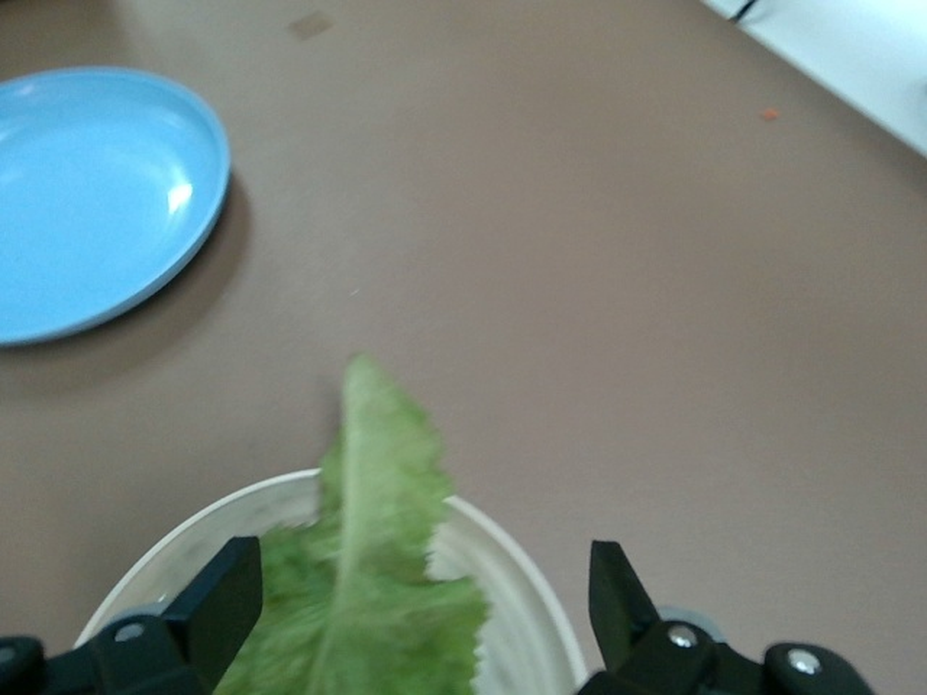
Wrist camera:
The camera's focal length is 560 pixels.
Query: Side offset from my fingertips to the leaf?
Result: Left 2.3 cm
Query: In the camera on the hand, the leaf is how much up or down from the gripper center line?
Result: Down 2.5 cm
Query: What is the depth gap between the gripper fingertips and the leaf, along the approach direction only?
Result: About 0.5 cm
